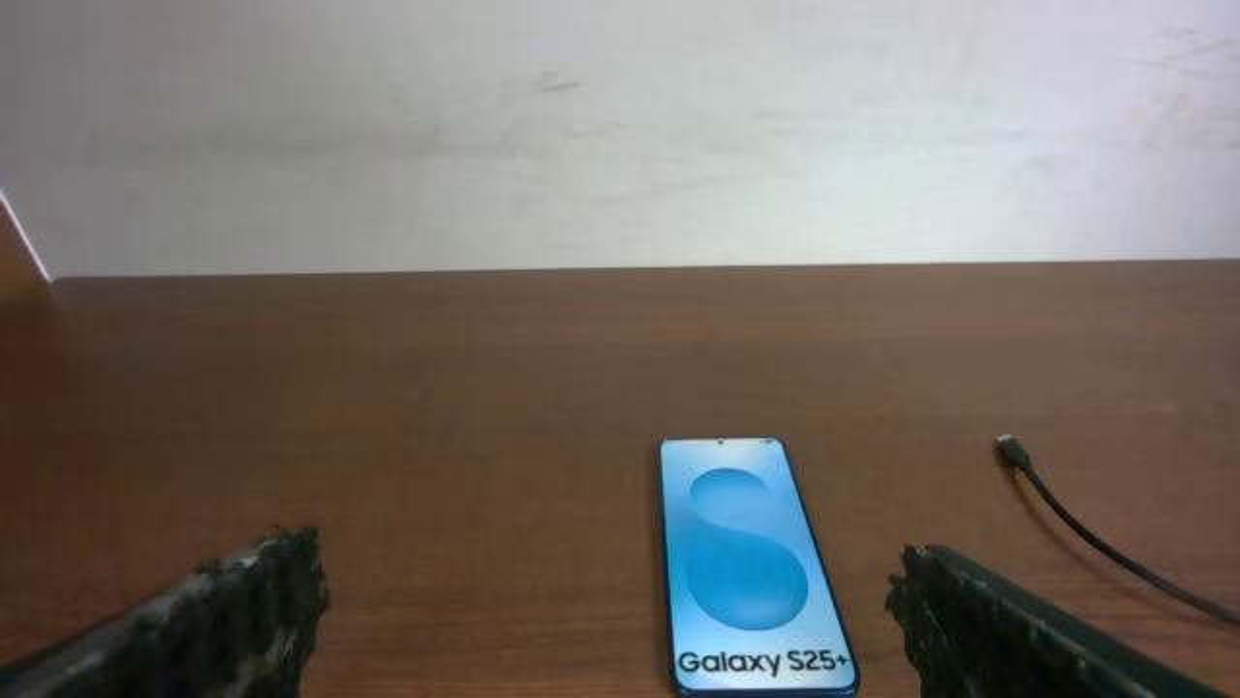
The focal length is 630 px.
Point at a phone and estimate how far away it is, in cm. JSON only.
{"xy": [756, 623], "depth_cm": 27.5}
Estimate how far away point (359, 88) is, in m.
0.55
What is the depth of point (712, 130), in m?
0.57
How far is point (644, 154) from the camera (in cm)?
57.6
